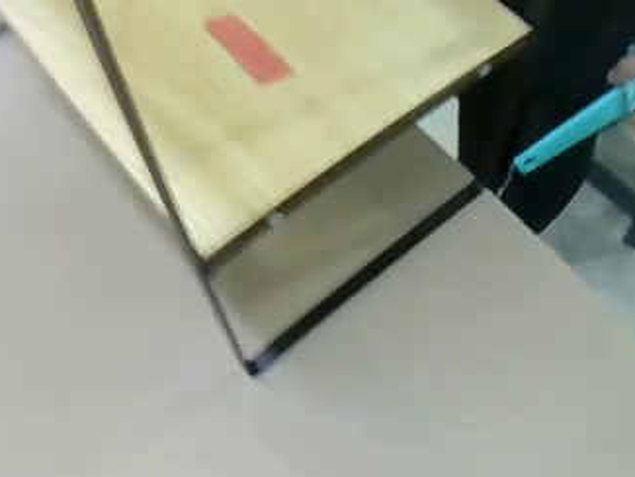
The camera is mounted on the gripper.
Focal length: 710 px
Q1. whats closer to the camera the spot at pixel (510, 364) or the spot at pixel (53, 131)
Reply in plain English.
A1. Looks like the spot at pixel (510, 364).

Q2. the camera and the spot at pixel (528, 431) less than 0.59 m apart?
A2. Yes

Q3. Need depth of the spot at pixel (565, 319) from the camera. Reply in plain English.
A3. The spot at pixel (565, 319) sits about 0.437 m away.

